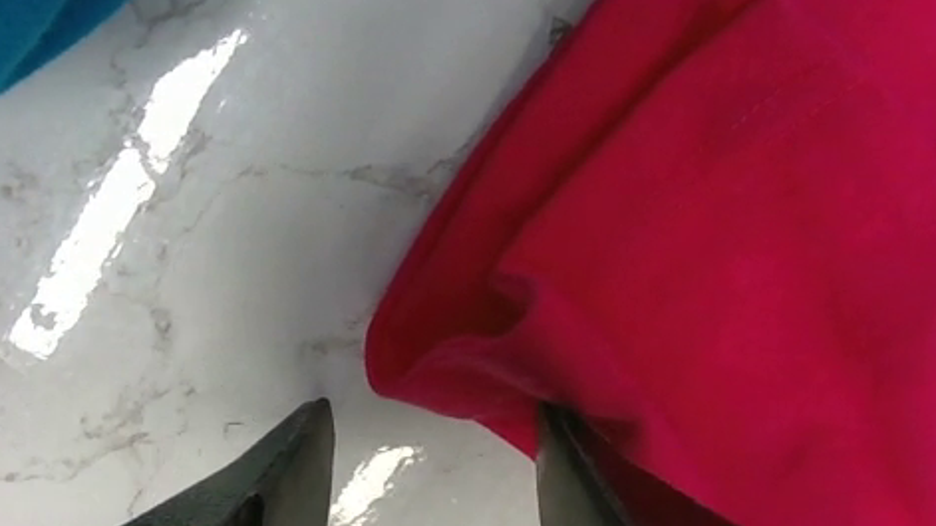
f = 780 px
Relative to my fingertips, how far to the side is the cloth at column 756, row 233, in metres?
It comes to 0.062 metres right.

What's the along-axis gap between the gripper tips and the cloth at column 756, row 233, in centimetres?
Around 2.7 centimetres forward.

